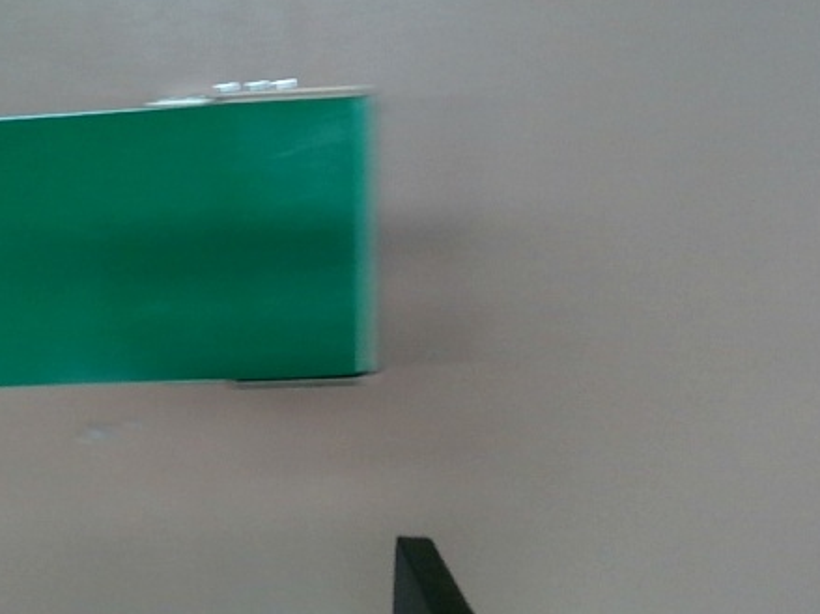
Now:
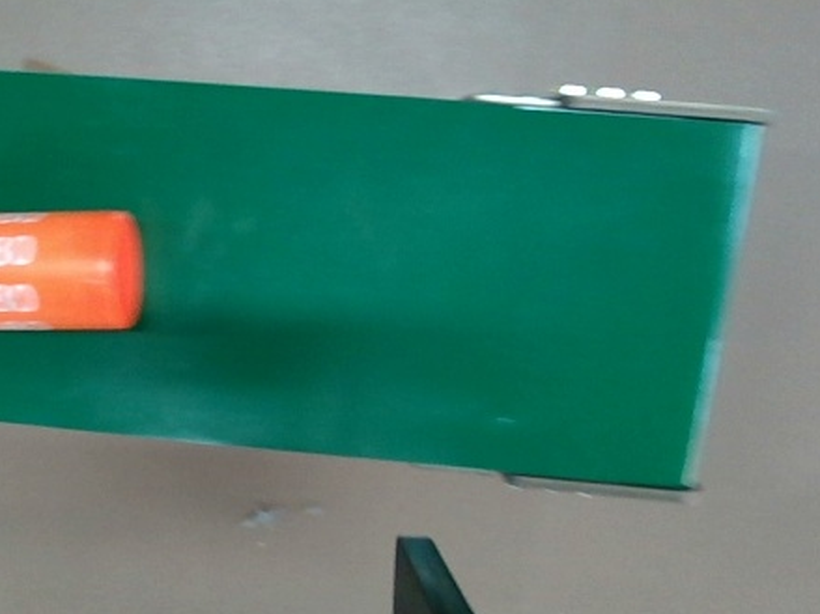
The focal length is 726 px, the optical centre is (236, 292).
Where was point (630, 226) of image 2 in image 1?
[283, 186]
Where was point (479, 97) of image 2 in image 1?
[148, 104]
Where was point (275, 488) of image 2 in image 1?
[101, 410]
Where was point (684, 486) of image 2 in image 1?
[360, 372]
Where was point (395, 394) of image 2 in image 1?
[134, 333]
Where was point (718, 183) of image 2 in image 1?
[342, 145]
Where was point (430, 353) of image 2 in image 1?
[154, 300]
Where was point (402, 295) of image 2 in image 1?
[125, 260]
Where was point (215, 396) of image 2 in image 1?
[5, 351]
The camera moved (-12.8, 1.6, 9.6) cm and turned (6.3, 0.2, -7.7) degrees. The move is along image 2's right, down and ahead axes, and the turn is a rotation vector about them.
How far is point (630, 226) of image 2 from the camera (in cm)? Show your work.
Same point in image 1: (283, 186)
Lens distortion: small
Without the rotation = (283, 186) rotated by (-6.3, -0.2, 7.7) degrees = (288, 273)
Shift in x = 288 − 630 = -342 px
Pixels from centre = 288 − 236 = 52 px
Depth = (focal length × move right − pixels from centre × move ahead) ÷ shift = (726 × (-12.8) − 52 × 9.6) ÷ (-342) = (-9292.8 − 499.2) ÷ (-342) = -9792 ÷ (-342) = 28.6 cm
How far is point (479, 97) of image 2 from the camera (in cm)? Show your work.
Same point in image 1: (148, 104)
Lens distortion: small
Without the rotation = (148, 104) rotated by (-6.3, -0.2, 7.7) degrees = (168, 177)
Shift in x = 168 − 479 = -311 px
Pixels from centre = 168 − 236 = -68 px
Depth = (focal length × move right − pixels from centre × move ahead) ÷ shift = (726 × (-12.8) − (-68) × 9.6) ÷ (-311) = (-9292.8 − (-652.8)) ÷ (-311) = -8640 ÷ (-311) = 27.8 cm
